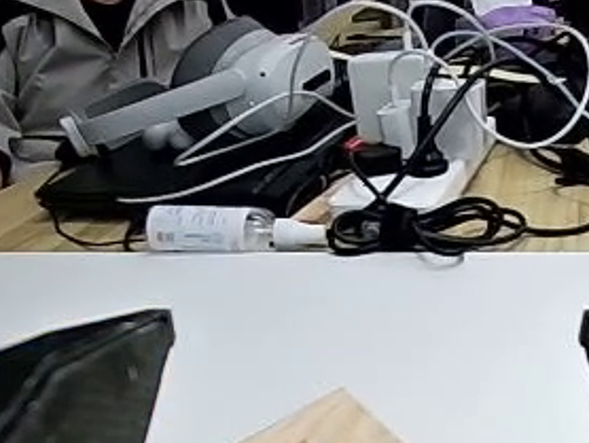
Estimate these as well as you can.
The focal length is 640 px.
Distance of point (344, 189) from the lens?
about 0.530 m
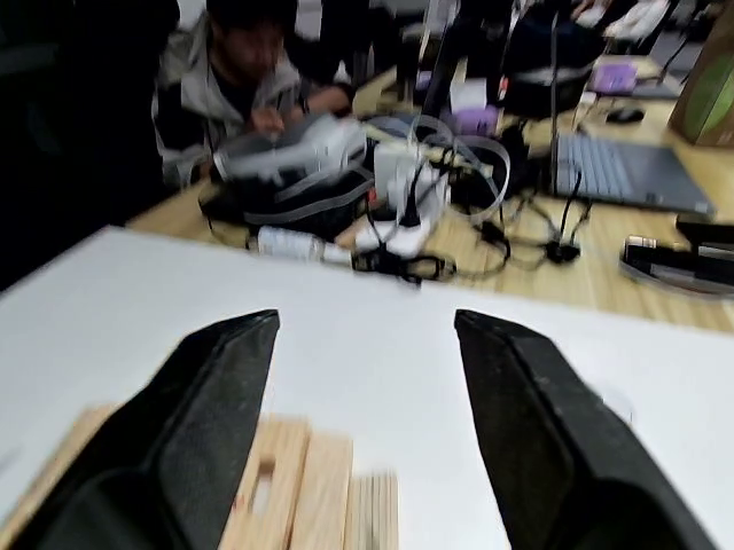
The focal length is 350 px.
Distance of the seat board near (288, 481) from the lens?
about 0.249 m
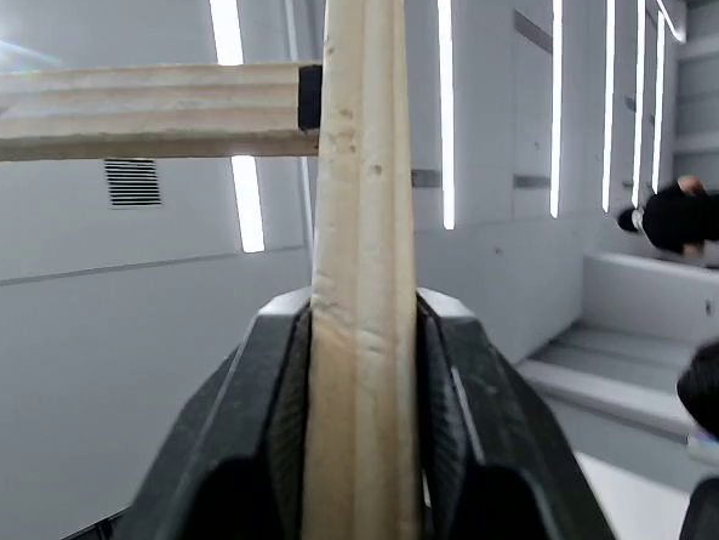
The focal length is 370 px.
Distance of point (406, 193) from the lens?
about 0.088 m
